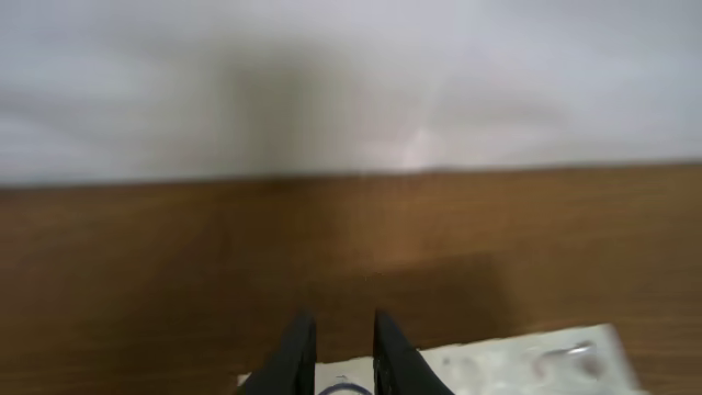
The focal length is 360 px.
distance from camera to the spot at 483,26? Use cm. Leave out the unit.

19.9

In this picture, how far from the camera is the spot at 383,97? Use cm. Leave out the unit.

24.0

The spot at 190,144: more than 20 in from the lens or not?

no

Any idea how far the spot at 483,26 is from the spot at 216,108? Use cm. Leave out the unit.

17.1

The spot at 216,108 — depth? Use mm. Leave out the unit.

235

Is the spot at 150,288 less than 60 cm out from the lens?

yes

